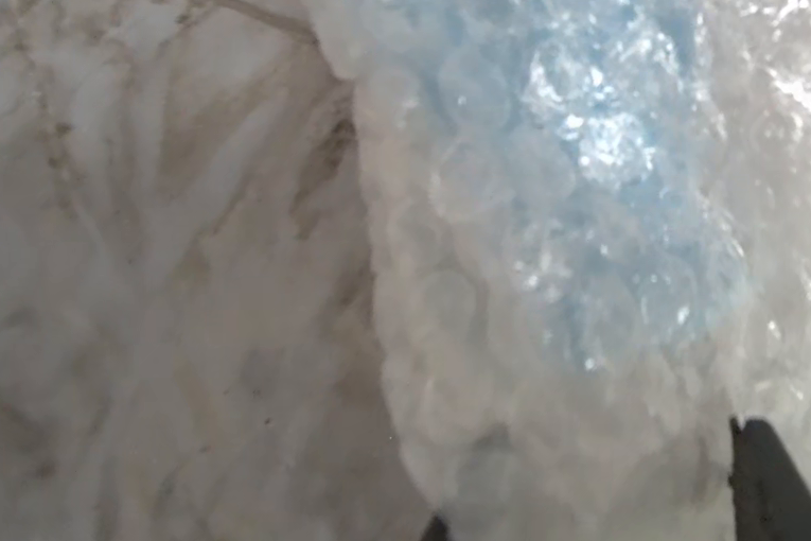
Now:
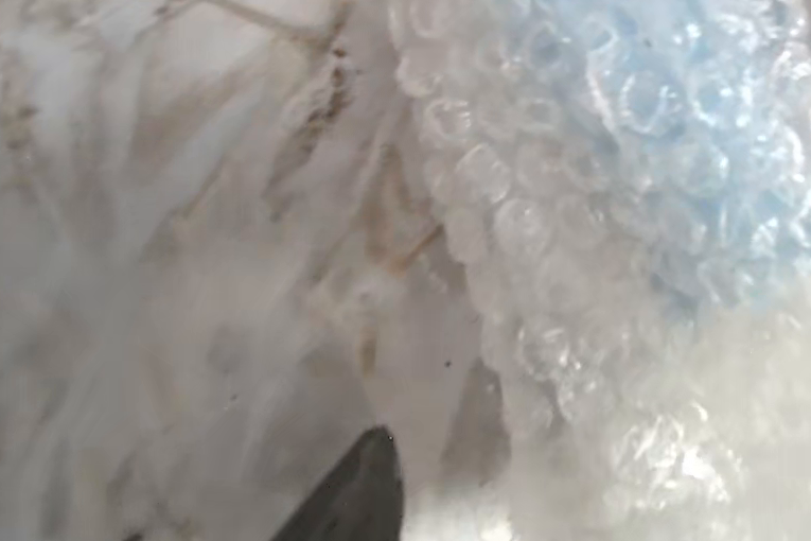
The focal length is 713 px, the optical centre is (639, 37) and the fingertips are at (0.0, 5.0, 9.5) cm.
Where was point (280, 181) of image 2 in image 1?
[306, 197]
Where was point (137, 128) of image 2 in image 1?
[164, 143]
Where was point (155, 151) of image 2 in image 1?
[182, 166]
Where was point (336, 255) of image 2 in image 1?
[365, 277]
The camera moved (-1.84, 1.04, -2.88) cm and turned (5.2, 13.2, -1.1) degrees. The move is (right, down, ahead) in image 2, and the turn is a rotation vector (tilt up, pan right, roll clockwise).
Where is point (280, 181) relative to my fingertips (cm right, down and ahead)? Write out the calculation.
Match in image 1: (306, 197)
Lens distortion: small
With the camera's turn undone = (306, 197) rotated by (-5.2, -13.2, 1.1) degrees = (59, 289)
Shift in x = 59 - 280 = -221 px
Pixels from centre = 59 - 639 = -580 px
Depth = (focal length * move right - pixels from centre * move ahead) / shift = (713 * (-1.84) - (-580) * (-2.88)) / (-221) = (-1311.92 - 1670.4) / (-221) = -2982.32 / (-221) = 13.5 cm
Right of the camera = (x - centre x) * depth / focal length = (280 - 639) * 13.5 / 713 = -6.8 cm
Down from the camera = (y - centre y) * depth / focal length = (181 - 37) * 13.5 / 713 = 2.7 cm
From the fingertips = (right, down, depth) - fingertips = (-6.8, 2.7, 13.5) - (0.0, 5.0, 9.5) = (-6.8, -2.3, 4.0) cm
Is that point where the fingertips would close? no
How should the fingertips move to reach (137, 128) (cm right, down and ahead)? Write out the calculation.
Match in image 1: (164, 143)
Lens distortion: small
With the camera's turn undone = (164, 143) rotated by (-5.2, -13.2, 1.1) degrees = (-140, 228)
Shift in x = -140 - 137 = -277 px
Pixels from centre = -140 - 639 = -779 px
Depth = (focal length * move right - pixels from centre * move ahead) / shift = (713 * (-1.84) - (-779) * (-2.88)) / (-277) = (-1311.92 - 2243.52) / (-277) = -3555.44 / (-277) = 12.8 cm
Right of the camera = (x - centre x) * depth / focal length = (137 - 639) * 12.8 / 713 = -9.0 cm
Down from the camera = (y - centre y) * depth / focal length = (128 - 37) * 12.8 / 713 = 1.6 cm
From the fingertips = (right, down, depth) - fingertips = (-9.0, 1.6, 12.8) - (0.0, 5.0, 9.5) = (-9.0, -3.4, 3.3) cm
Is that point where the fingertips would close? no
